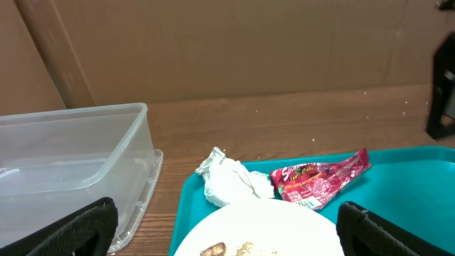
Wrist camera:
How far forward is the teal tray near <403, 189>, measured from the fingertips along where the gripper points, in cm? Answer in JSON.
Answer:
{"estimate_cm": 16.2}
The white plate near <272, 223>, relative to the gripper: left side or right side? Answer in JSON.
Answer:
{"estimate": "right"}
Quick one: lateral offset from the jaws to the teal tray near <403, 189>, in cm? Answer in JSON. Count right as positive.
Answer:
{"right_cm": 22.8}
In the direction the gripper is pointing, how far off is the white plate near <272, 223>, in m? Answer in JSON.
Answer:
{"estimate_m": 0.113}
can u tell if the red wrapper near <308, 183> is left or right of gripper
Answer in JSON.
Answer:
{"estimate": "right"}
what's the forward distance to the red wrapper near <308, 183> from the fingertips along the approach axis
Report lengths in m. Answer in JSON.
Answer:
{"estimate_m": 0.170}
